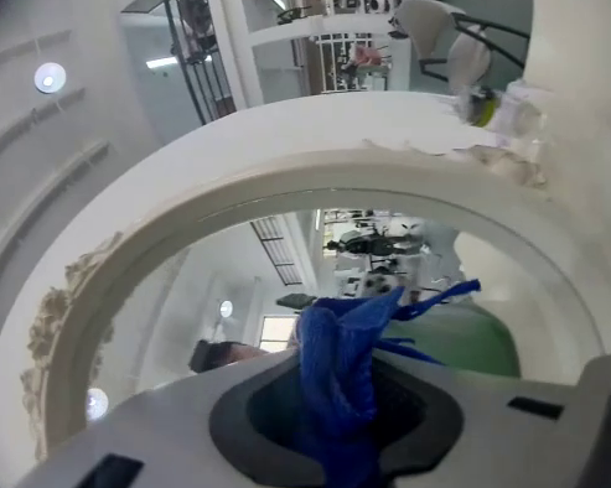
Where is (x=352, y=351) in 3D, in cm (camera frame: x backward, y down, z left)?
(-7.7, 5.0, -2.1)

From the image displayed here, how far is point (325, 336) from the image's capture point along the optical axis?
0.078 metres

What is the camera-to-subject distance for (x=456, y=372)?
54 mm

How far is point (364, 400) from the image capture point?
0.222 feet

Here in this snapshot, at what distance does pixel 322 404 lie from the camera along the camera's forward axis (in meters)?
0.069

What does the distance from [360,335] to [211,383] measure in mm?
71

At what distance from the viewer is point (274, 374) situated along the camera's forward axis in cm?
7.0

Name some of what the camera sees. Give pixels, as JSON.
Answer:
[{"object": "vanity mirror", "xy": [309, 181]}]

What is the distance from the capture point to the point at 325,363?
73 millimetres

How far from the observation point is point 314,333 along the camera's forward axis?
0.260ft

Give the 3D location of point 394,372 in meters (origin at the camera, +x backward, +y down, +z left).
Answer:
(-0.067, 0.057, -0.038)

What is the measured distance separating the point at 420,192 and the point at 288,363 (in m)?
0.206

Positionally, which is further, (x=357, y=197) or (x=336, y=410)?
(x=357, y=197)

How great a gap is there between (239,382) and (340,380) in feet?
0.146

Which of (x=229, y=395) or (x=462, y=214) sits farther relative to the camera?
(x=462, y=214)

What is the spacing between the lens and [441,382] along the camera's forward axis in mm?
52

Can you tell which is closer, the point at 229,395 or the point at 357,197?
the point at 229,395

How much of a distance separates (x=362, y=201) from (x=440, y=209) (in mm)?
93
